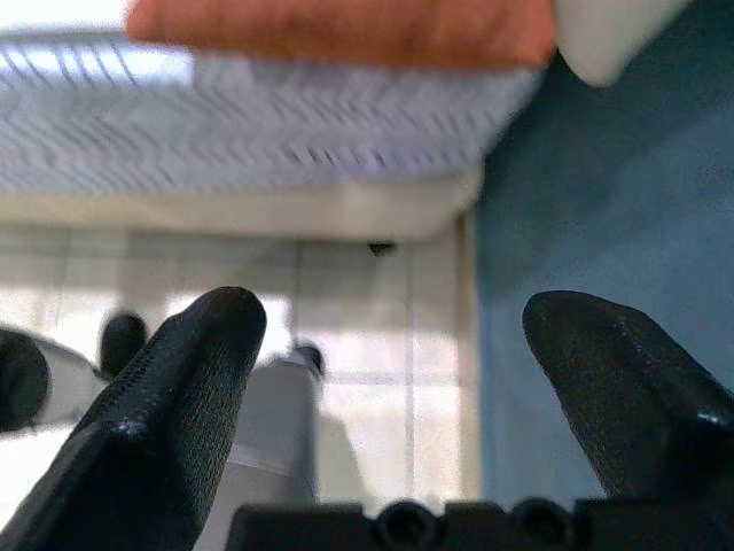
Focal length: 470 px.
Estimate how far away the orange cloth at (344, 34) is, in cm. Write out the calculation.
Real size ≈ 23.9 cm
Edge pixels: (129, 34), (554, 34)
Apparent size = 554 - 129 = 425 px
Depth = focal length * real size / apparent size = 470 * 23.9 / 425 = 26.4 cm
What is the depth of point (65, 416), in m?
0.46
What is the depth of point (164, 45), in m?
0.26
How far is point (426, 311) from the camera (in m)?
0.71
